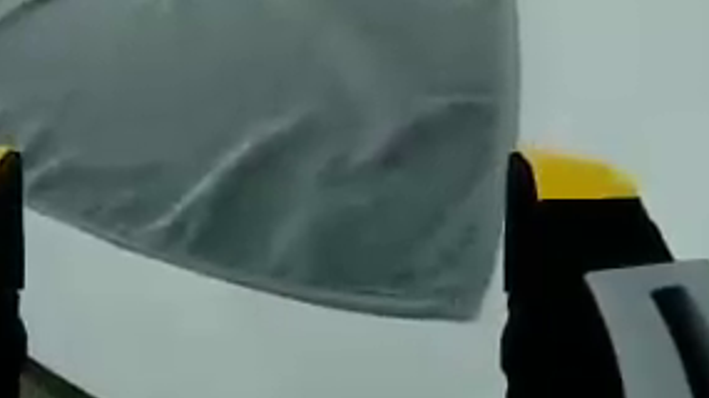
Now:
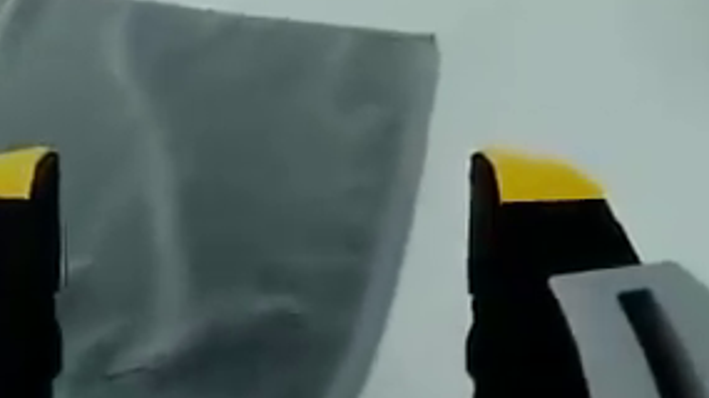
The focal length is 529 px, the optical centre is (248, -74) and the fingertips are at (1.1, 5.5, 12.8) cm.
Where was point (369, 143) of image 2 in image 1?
[478, 15]
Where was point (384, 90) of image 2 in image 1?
out of view
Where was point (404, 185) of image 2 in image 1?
[507, 37]
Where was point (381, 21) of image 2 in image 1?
out of view
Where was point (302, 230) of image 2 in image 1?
[445, 75]
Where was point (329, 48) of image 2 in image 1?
out of view
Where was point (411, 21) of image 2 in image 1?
out of view
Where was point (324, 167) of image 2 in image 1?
[452, 34]
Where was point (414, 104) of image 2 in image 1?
out of view
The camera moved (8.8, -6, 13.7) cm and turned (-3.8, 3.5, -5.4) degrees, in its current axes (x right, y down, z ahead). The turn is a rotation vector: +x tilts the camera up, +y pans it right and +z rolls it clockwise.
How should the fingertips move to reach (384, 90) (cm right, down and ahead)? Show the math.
Same point in image 1: out of view, so can't triangulate
Depth by eye ~ 29.3 cm
Right of the camera ~ 8.0 cm
Down from the camera ~ 9.7 cm
Offset = (right, down, depth) - fingertips = (8.0, 9.7, 29.3) - (1.1, 5.5, 12.8) = (6.9, 4.2, 16.5) cm
Between the fingers? no
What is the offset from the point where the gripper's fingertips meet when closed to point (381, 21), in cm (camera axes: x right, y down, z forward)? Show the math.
Same point in image 1: out of view, so can't triangulate
Depth by eye ~ 34.5 cm
Right of the camera ~ 9.0 cm
Down from the camera ~ 6.4 cm
Offset = (right, down, depth) - fingertips = (9.0, 6.4, 34.5) - (1.1, 5.5, 12.8) = (7.9, 0.9, 21.7) cm
Between the fingers? no
